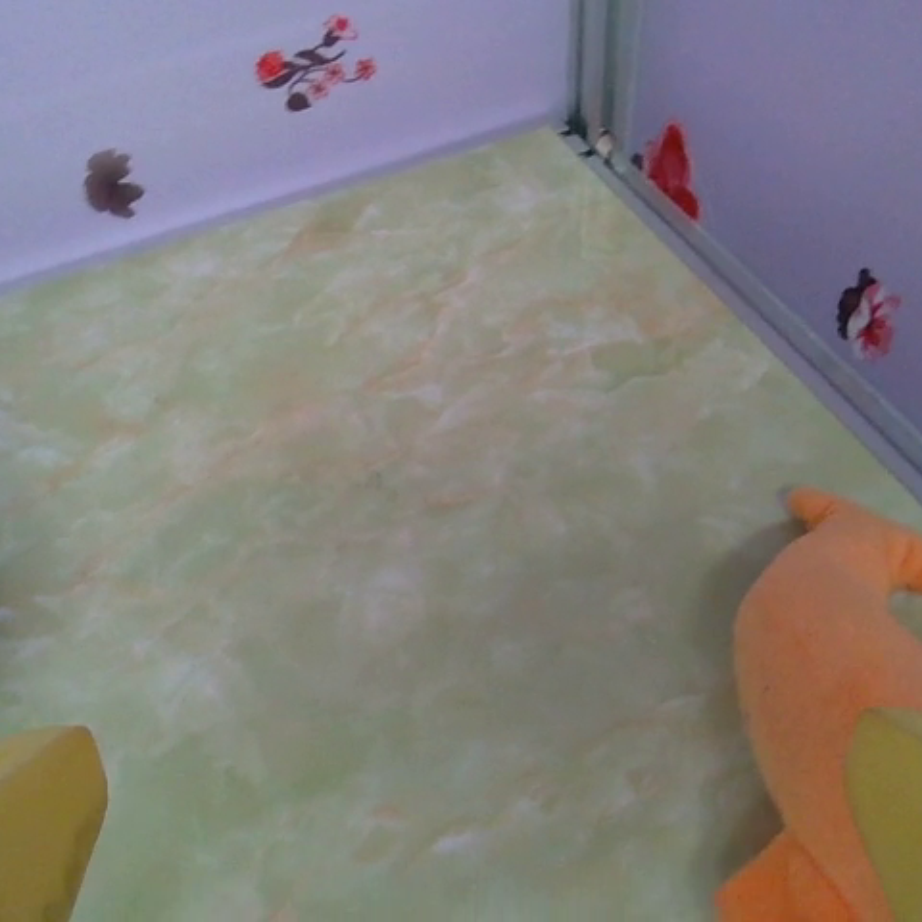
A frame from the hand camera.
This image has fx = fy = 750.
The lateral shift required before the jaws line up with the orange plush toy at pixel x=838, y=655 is 10 cm to the right.
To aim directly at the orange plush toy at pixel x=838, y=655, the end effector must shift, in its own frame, down.
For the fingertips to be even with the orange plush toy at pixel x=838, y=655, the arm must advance 9 cm.
